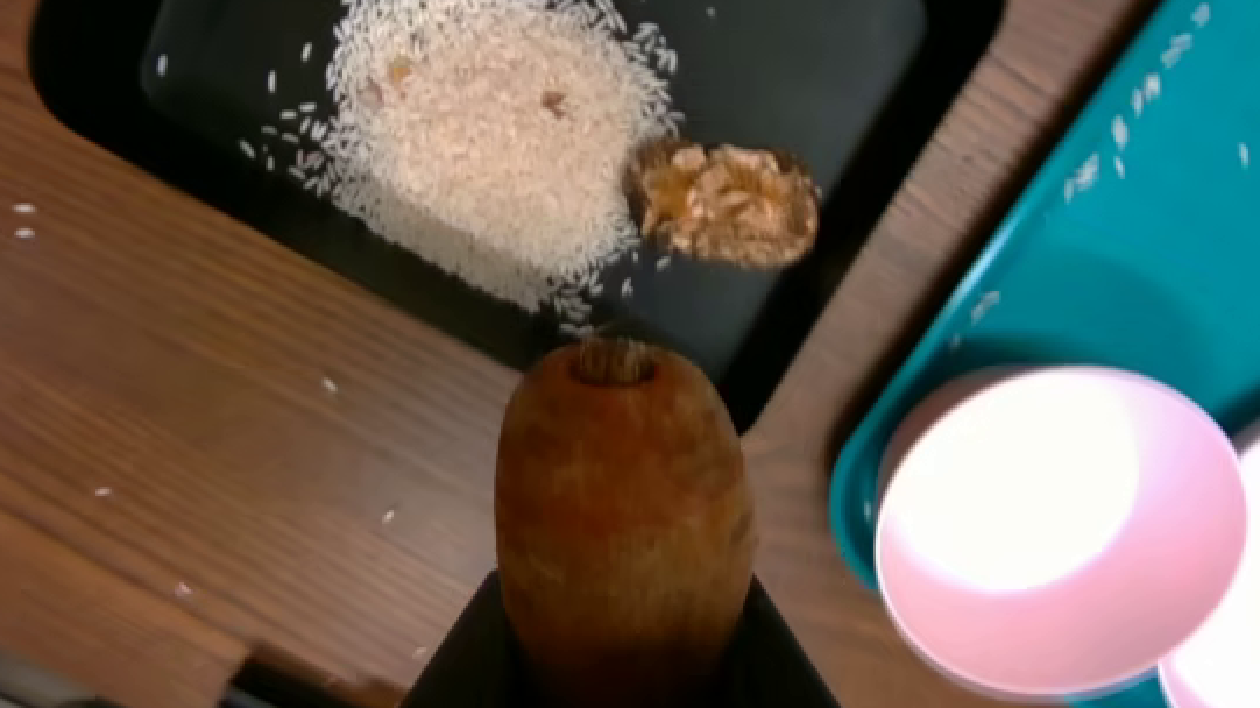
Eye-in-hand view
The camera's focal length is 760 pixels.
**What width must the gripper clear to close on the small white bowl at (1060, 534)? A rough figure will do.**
12 centimetres.

